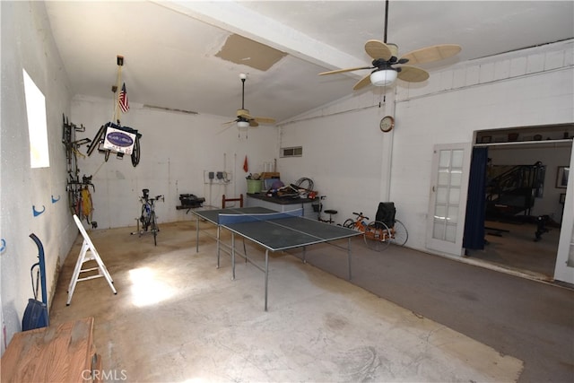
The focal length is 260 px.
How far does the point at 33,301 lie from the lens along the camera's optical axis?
71.0 inches

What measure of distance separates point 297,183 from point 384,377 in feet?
20.3

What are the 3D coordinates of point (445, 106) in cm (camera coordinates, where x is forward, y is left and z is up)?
(482, -297, 160)

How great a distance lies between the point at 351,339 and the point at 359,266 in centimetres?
194

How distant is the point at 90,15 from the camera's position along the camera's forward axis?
3162 millimetres

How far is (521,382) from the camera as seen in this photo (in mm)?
2037

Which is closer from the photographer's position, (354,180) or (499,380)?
(499,380)

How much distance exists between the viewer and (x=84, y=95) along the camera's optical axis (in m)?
5.83

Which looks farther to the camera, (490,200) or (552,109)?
(490,200)

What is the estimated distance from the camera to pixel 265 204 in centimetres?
740

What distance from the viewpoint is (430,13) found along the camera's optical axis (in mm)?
3135

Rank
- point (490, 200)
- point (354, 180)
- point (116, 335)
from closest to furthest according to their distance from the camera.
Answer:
point (116, 335) → point (354, 180) → point (490, 200)

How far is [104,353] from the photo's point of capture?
2.22 metres

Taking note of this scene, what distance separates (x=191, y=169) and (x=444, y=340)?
6.84 metres

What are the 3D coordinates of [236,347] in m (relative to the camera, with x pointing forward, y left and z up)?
(2.34, 0.46, -1.42)

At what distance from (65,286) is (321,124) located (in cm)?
633

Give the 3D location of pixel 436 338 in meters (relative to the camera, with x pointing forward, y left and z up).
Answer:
(2.53, -1.47, -1.45)

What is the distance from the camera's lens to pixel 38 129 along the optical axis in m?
2.73

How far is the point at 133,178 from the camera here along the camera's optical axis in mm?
6559

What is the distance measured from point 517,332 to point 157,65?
6.18 m

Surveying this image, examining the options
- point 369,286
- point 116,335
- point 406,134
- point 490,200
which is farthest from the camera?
point 490,200

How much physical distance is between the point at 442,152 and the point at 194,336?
5.04 meters

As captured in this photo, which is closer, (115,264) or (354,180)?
(115,264)
